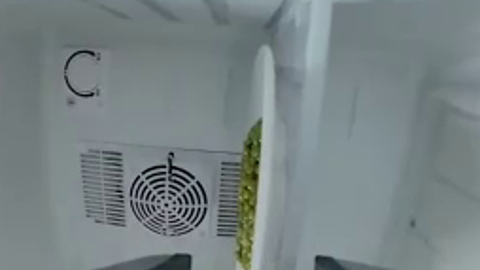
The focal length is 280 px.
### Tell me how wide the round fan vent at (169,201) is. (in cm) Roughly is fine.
Around 8 cm across.

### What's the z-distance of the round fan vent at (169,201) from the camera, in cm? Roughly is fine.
That's 28 cm.

